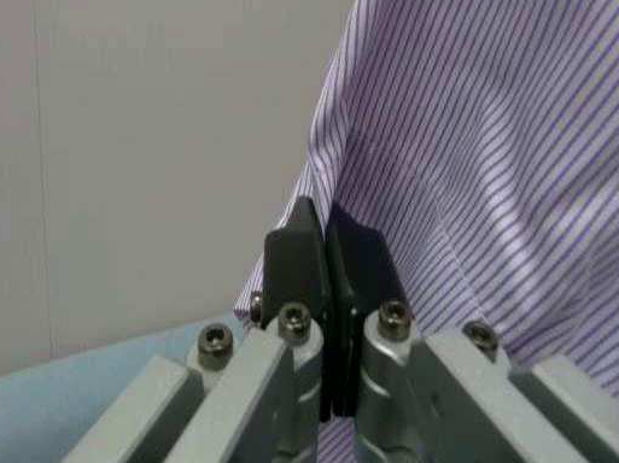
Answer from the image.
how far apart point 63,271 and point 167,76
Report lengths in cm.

~24.3 cm

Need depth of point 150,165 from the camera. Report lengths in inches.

~21.3 in

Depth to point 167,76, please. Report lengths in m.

~0.541 m

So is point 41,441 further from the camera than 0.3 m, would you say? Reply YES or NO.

YES

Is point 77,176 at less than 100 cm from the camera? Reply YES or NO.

YES

